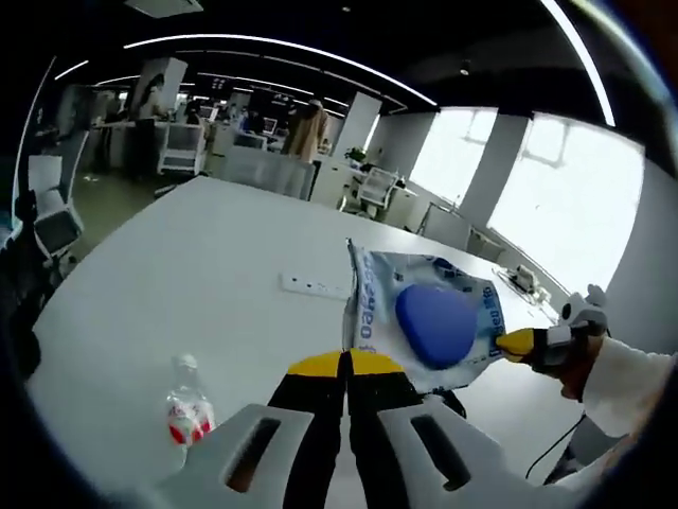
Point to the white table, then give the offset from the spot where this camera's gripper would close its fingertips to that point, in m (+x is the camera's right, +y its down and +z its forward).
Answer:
[191, 277], offset (-0.281, -0.004, 0.215)

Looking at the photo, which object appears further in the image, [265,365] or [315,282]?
[315,282]

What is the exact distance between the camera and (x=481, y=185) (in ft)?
8.510

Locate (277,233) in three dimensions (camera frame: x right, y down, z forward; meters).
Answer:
(-0.191, -0.051, 0.606)

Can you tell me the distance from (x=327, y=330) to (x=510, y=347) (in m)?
0.289

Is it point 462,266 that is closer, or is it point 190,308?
point 190,308

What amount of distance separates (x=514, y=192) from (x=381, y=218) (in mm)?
2073

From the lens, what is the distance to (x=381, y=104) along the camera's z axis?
5.084 m

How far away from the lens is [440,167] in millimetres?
3568

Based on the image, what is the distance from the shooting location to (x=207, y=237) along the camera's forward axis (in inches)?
18.24

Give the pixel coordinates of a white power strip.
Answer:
[316,285]

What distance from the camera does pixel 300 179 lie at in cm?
102.6

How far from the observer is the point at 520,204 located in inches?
79.55

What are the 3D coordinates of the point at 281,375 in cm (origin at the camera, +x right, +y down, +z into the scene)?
(-8.7, 16.8, 26.2)

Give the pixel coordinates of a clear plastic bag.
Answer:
(428, 317)

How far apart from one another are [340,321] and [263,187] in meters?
0.822

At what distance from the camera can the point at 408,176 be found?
442.2 centimetres

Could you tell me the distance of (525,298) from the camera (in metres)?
1.015

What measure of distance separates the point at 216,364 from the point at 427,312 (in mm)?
265

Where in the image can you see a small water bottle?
[186, 408]

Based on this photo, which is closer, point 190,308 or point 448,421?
point 448,421
